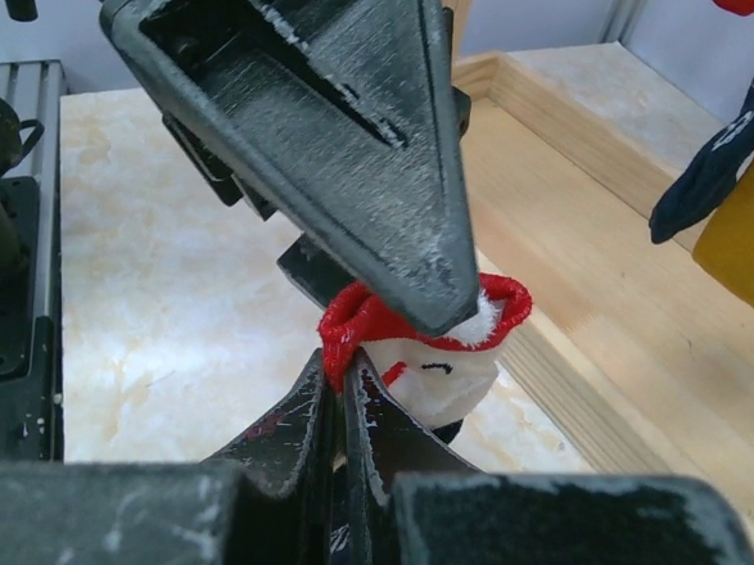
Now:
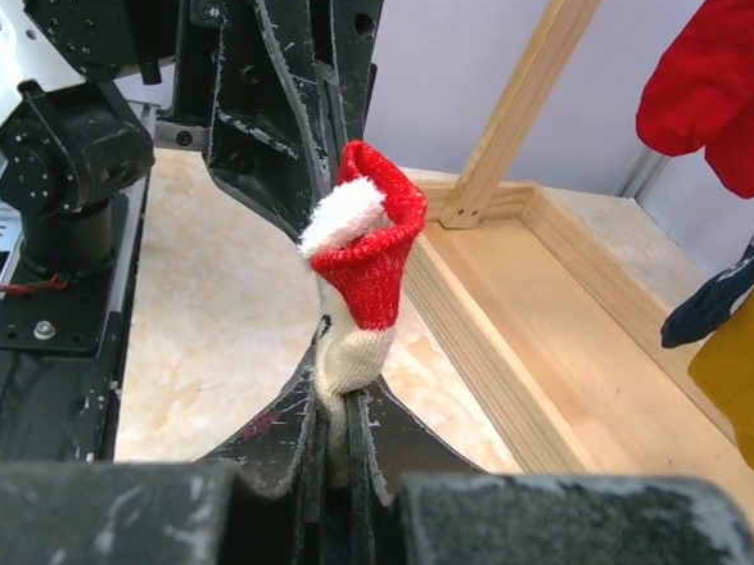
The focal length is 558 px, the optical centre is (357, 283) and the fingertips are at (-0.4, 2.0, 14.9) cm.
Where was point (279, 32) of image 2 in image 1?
out of view
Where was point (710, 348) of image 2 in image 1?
[717, 226]
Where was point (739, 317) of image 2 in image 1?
[748, 183]
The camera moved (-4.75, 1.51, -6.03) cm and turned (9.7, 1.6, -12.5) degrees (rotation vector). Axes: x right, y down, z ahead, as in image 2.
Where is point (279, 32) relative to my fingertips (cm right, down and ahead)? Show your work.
Match in image 1: out of view, so can't triangulate
Depth by eye ≈ 16.4 cm
Right of the camera = (x − centre x) × depth / focal length = (279 − 357) × 16.4 / 558 = -2.3 cm
Down from the camera = (y − centre y) × depth / focal length = (32 − 283) × 16.4 / 558 = -7.4 cm
From the fingertips = (right, down, depth) − fingertips = (-2.3, -7.4, 16.4) − (-0.4, 2.0, 14.9) = (-1.9, -9.4, 1.5) cm
Between the fingers? no
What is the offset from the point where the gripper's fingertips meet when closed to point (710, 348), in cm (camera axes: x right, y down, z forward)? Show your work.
Match in image 1: (717, 226)
Lens distortion: small
Without the rotation = (717, 226) rotated by (-9.7, -1.6, 12.5) degrees = (692, 397)
Shift in y = 397 − 348 = 49 px
Pixels from centre = 397 − 283 = 114 px
Depth = (focal length × move down − pixels from centre × move ahead) / shift = (558 × 1.51 − 114 × (-6.03)) / 49 = (842.58 − (-687.42)) / 49 = 1530 / 49 = 31.2 cm
Right of the camera ≈ 20.0 cm
Down from the camera ≈ 3.7 cm
From the fingertips = (right, down, depth) − fingertips = (20.0, 3.7, 31.2) − (-0.4, 2.0, 14.9) = (20.4, 1.7, 16.3) cm
Between the fingers? no
